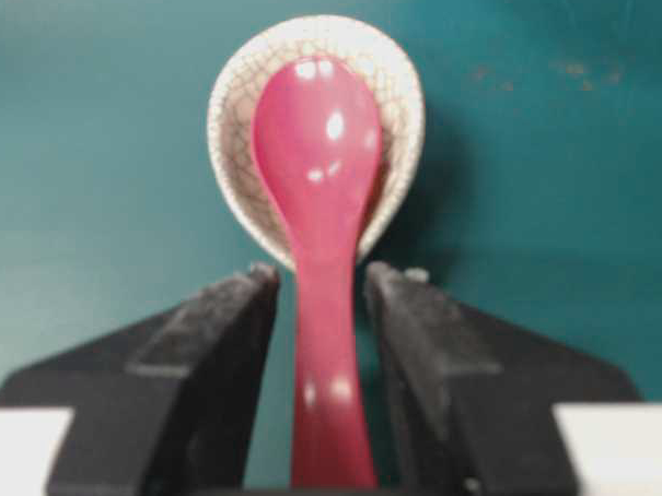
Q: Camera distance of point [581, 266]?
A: 8.6 inches.
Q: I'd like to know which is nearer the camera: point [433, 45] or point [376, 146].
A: Point [376, 146].
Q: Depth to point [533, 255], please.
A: 8.8 inches.
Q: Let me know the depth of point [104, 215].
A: 9.7 inches.
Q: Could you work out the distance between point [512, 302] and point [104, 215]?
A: 5.5 inches.
